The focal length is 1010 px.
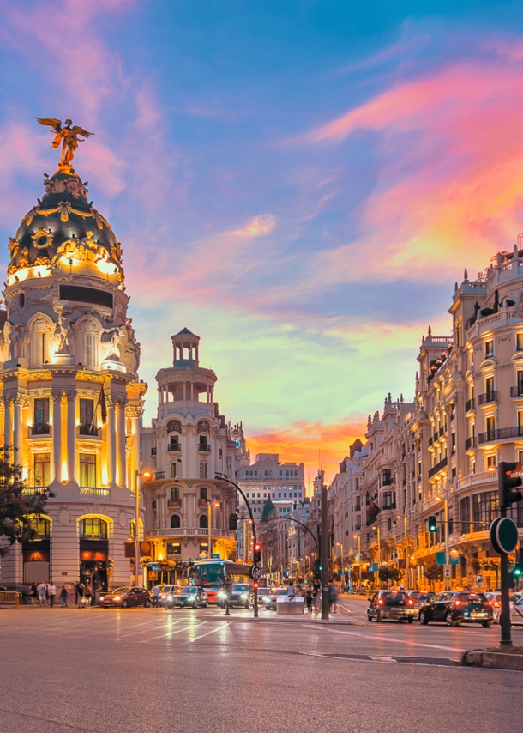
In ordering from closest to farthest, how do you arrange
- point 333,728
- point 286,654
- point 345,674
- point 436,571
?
point 333,728
point 345,674
point 286,654
point 436,571

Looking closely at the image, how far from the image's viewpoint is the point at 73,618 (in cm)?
4259

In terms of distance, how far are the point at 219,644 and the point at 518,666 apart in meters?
9.63

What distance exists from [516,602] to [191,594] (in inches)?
1179

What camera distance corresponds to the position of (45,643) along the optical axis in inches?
938

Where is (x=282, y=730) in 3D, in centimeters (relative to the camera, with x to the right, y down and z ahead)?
(20, 346, 965)

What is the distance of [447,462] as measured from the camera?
7706 cm

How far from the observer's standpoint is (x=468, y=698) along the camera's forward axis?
11.9 metres

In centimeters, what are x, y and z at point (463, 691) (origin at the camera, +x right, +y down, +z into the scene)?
(252, 404, 1264)

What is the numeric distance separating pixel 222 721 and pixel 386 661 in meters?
8.41

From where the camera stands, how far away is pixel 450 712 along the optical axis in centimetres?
1072

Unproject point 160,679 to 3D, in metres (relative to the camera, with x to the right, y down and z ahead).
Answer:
(-1.43, 4.44, 14.41)

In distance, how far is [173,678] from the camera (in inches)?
573

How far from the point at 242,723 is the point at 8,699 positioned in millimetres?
3465

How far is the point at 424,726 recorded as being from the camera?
985 centimetres

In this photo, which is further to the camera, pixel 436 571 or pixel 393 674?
pixel 436 571

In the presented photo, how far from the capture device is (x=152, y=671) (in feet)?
51.3

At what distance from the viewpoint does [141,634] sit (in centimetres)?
2841

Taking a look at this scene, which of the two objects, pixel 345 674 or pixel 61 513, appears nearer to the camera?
pixel 345 674

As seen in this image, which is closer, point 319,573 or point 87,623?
point 87,623

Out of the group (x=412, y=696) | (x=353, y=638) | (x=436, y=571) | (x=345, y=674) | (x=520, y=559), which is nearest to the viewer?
(x=412, y=696)

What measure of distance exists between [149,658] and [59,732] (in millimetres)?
9084

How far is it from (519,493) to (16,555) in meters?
67.1
